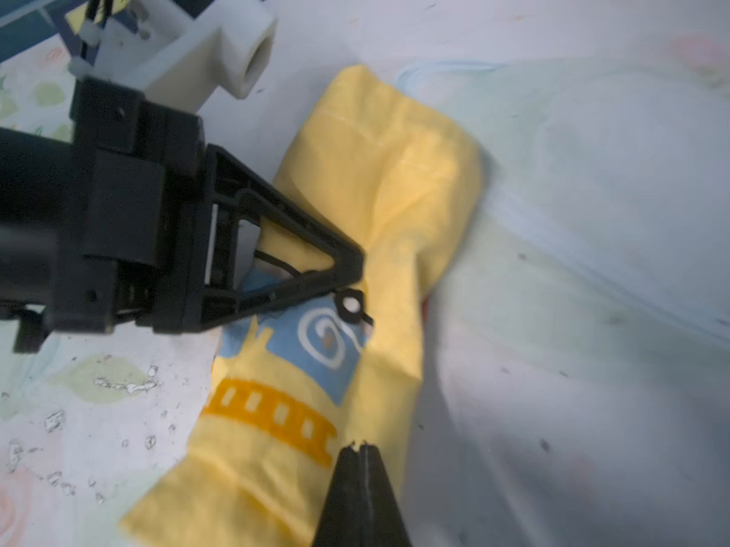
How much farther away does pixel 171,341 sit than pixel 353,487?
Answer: Approximately 96mm.
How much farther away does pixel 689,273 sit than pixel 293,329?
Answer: Approximately 33mm.
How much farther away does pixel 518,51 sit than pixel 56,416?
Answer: Approximately 65mm.
